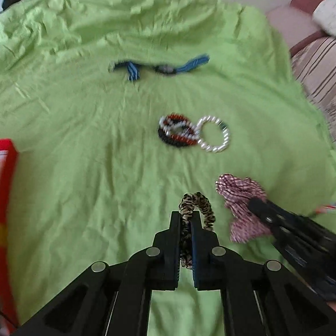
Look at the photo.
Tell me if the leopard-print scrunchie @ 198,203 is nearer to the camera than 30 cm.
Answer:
yes
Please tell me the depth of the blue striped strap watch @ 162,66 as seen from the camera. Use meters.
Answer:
0.344 m
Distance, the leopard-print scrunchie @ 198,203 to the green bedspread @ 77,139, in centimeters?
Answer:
17.9 cm
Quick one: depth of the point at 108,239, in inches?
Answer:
6.6 in
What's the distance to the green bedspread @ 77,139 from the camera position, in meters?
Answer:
0.215 m
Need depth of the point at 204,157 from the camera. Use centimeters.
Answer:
24.9 cm
